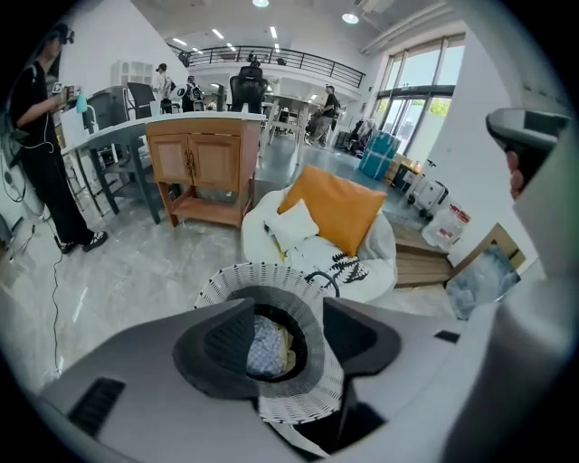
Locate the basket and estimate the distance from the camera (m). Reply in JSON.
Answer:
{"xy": [263, 270], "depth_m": 0.430}

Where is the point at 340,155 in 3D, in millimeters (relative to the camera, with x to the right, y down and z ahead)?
(1538, -2274, 3616)

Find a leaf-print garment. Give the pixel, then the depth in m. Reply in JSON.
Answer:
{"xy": [340, 269], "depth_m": 0.621}

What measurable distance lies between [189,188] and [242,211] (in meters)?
0.606

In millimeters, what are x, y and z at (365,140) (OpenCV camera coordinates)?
(2692, -3180, 3891)

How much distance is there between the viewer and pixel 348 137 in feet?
15.215

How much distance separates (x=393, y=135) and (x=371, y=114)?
6.019 feet

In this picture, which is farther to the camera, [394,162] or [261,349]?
[394,162]

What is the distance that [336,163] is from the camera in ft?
8.264

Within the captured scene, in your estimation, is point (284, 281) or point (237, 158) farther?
point (237, 158)

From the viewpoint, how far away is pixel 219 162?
0.590 meters

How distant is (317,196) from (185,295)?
36.99 inches

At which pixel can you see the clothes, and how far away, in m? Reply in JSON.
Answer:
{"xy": [267, 345], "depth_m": 0.470}

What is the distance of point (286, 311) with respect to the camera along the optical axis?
541 mm

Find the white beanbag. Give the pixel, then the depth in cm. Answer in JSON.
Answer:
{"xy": [255, 222], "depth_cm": 75.1}

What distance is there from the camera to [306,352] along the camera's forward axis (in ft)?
1.466

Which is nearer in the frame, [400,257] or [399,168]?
[400,257]

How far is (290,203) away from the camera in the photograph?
807 mm

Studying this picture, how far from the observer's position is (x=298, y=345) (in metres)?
0.499

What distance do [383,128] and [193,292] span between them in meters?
5.919

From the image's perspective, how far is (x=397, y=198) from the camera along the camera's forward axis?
1.830 meters
